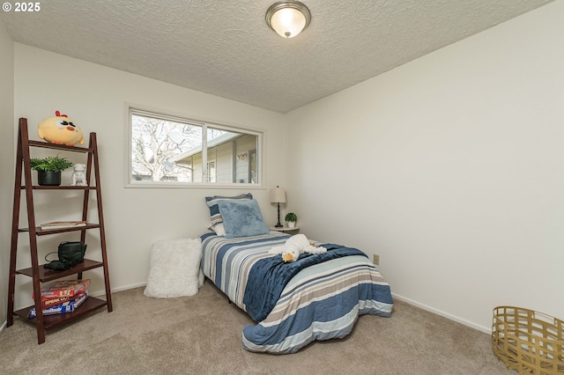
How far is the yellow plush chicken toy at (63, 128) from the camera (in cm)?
195.6
